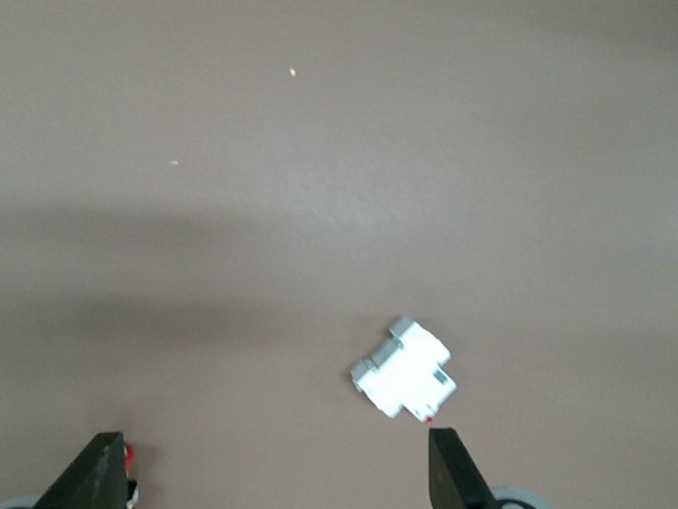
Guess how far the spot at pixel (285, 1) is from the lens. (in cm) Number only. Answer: 43.2
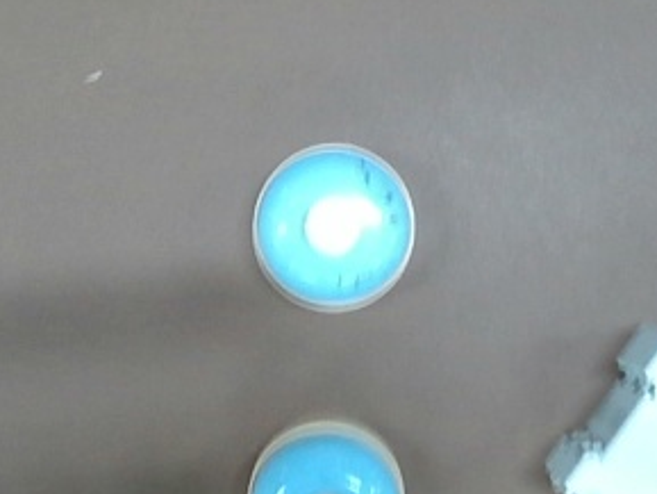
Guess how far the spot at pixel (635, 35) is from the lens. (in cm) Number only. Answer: 35.4
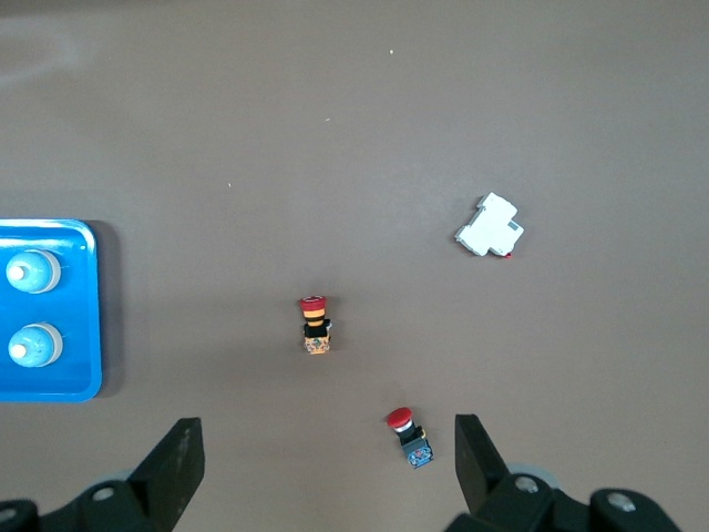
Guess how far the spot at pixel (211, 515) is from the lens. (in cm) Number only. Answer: 65.2
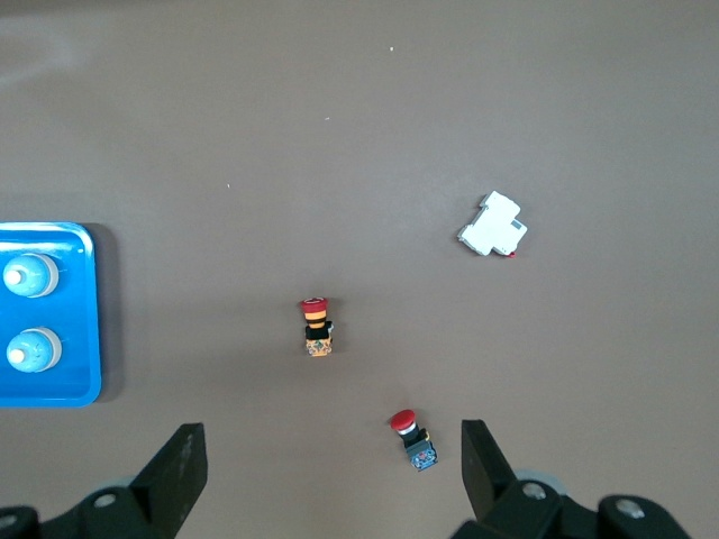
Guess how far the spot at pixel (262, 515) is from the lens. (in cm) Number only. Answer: 65.0
